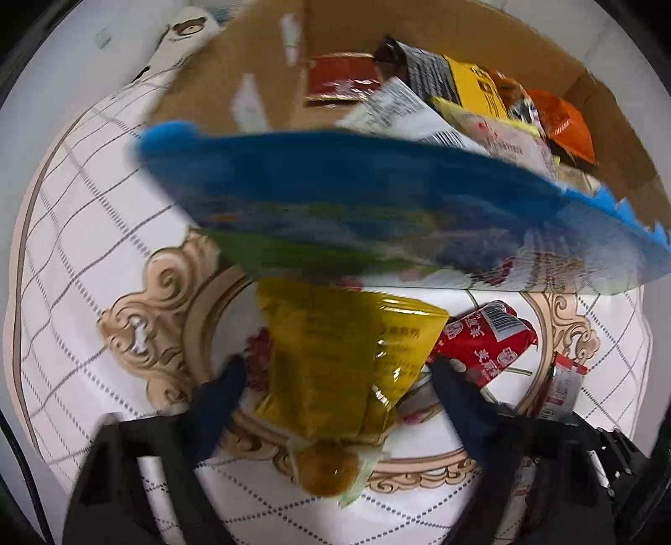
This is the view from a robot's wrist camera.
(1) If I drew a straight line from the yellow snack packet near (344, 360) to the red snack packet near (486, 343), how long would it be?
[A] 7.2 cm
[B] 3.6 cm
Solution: A
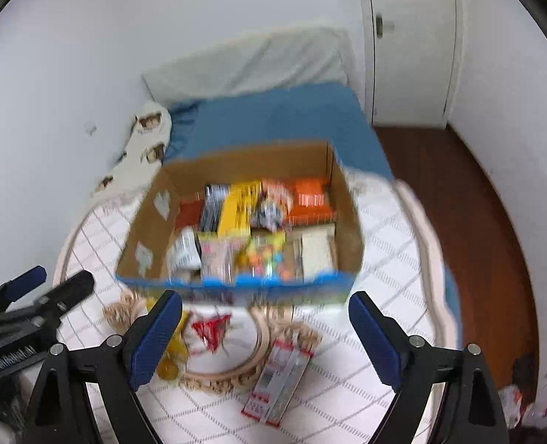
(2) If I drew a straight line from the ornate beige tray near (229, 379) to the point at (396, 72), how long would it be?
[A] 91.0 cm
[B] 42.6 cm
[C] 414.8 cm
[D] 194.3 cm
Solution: D
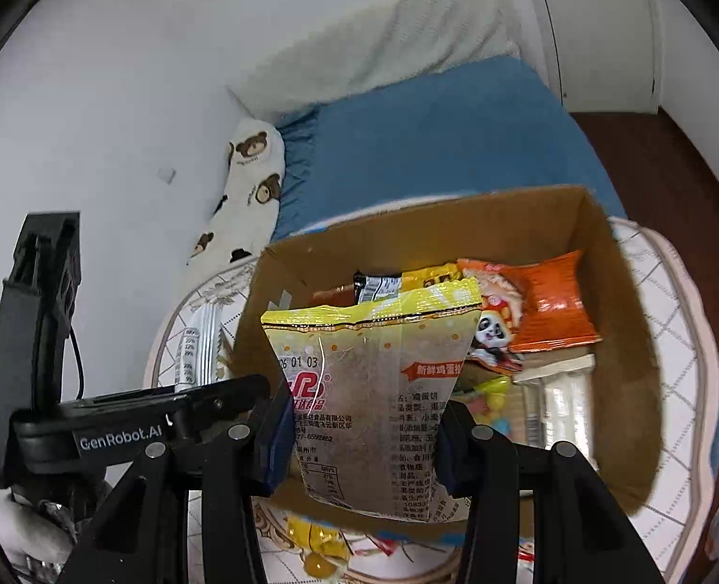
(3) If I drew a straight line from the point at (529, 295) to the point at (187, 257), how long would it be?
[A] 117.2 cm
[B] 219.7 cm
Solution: A
